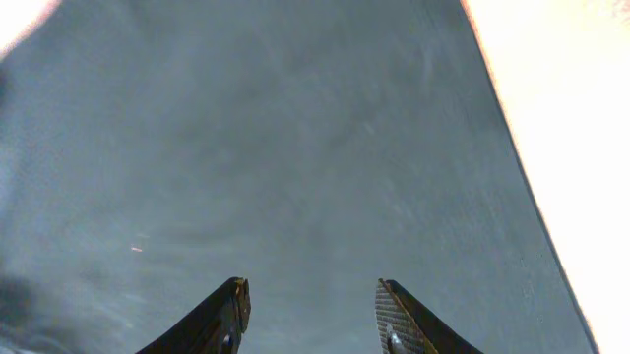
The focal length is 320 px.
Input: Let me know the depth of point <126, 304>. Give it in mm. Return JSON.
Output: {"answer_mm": 309}
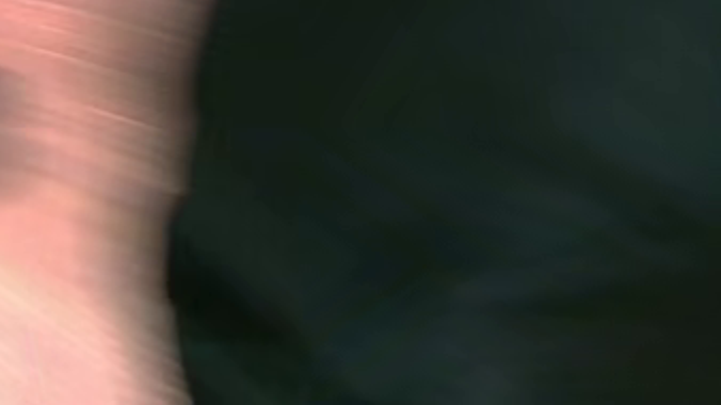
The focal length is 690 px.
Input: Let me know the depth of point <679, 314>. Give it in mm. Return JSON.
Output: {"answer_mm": 137}
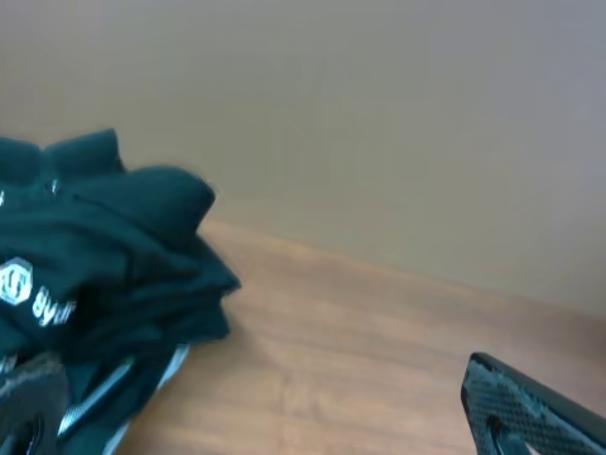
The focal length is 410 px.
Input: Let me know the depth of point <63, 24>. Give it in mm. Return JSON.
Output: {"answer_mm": 498}
